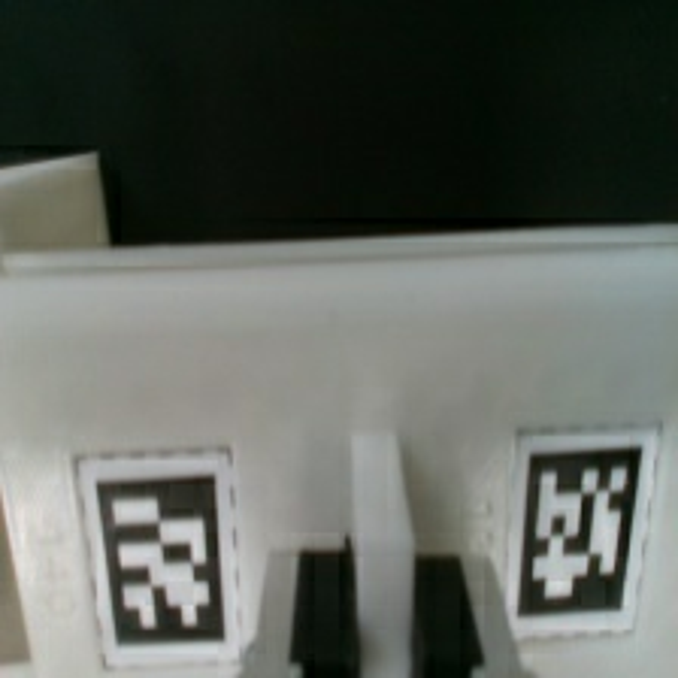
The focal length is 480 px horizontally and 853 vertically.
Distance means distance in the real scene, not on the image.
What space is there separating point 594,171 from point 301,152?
0.278 feet

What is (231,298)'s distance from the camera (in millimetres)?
74

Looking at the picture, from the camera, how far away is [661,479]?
0.084 m

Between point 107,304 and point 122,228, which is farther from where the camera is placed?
point 122,228

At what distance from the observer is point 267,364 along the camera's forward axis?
0.249 ft

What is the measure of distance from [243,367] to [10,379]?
36mm

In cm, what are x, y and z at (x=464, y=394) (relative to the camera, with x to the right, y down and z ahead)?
(2.0, 0.6, 7.8)

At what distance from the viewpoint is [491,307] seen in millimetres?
76

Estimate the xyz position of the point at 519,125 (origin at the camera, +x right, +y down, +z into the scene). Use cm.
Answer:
(5.0, -3.3, 13.6)

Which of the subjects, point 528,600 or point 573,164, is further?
point 573,164

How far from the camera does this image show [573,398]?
0.079 metres

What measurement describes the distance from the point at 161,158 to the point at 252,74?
0.028 meters

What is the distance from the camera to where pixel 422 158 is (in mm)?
135

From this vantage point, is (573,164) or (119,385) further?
(573,164)

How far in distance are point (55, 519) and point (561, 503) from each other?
85 millimetres

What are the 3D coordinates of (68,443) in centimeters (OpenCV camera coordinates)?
(-4.4, 1.0, 7.7)

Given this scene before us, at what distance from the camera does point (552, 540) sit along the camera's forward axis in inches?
3.28

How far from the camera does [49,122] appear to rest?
0.128m

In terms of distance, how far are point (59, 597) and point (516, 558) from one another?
79mm

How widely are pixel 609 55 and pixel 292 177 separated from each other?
0.299 feet

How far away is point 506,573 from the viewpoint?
84mm
